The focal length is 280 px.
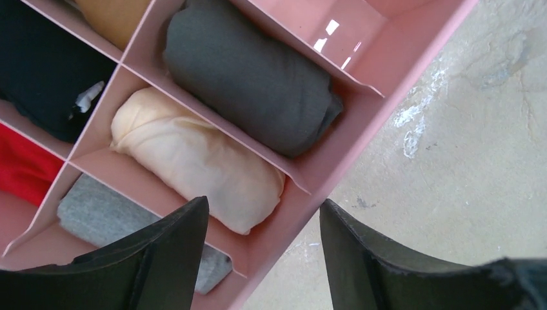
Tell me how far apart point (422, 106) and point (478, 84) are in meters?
0.05

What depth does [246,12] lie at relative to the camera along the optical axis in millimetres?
145

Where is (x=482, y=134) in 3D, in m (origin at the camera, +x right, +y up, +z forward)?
(0.164, 0.018, 0.221)

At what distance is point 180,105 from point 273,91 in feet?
0.18

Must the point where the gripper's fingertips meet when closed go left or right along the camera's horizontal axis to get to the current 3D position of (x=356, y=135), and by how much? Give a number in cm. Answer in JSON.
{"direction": "right", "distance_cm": 4.5}

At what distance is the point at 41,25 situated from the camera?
13.8 centimetres

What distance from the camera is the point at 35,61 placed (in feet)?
0.47

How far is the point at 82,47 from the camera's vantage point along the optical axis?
14.4cm

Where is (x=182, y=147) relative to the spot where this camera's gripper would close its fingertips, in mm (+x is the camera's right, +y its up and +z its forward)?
(-45, 29, 6)

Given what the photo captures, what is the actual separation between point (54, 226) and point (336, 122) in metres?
0.18

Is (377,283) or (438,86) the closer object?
(377,283)

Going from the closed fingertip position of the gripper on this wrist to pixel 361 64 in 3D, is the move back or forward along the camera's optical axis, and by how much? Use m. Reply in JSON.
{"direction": "forward", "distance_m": 0.040}

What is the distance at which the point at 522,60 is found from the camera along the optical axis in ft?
0.68

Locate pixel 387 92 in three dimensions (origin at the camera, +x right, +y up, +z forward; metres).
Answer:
(0.052, 0.030, 0.131)

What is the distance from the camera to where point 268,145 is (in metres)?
0.16

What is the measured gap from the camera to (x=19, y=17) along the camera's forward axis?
136 mm

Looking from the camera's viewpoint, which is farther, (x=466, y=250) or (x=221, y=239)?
(x=466, y=250)

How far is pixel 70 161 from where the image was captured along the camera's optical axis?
14.0cm

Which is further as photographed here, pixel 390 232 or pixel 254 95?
pixel 390 232

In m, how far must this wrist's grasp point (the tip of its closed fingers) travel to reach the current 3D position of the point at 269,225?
0.02

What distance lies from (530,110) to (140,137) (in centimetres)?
28.4

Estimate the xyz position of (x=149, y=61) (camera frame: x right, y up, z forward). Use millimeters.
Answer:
(-67, 50, 145)

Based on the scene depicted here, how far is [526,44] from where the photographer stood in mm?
205

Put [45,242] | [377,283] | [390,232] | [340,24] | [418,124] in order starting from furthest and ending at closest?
[390,232] → [418,124] → [340,24] → [45,242] → [377,283]

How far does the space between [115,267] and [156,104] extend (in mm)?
108

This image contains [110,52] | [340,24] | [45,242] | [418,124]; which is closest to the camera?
[110,52]

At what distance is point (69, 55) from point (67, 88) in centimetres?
1.7
